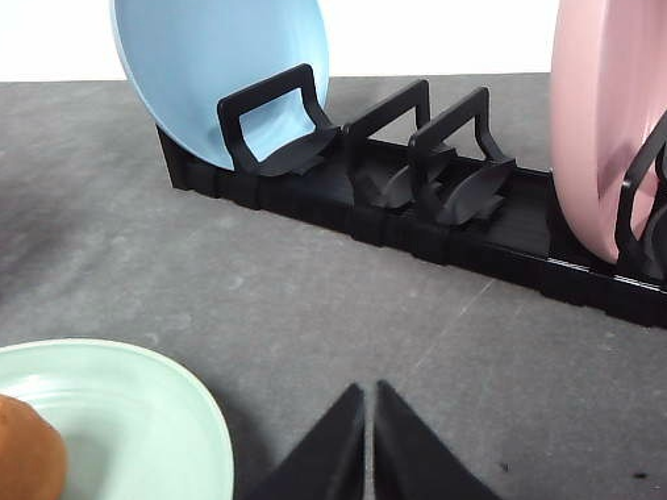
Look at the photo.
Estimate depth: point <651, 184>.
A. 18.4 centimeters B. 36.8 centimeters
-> B
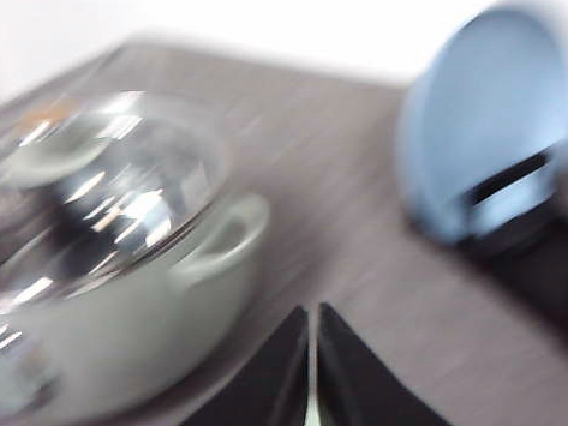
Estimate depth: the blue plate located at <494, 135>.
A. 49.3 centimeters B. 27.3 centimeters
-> A
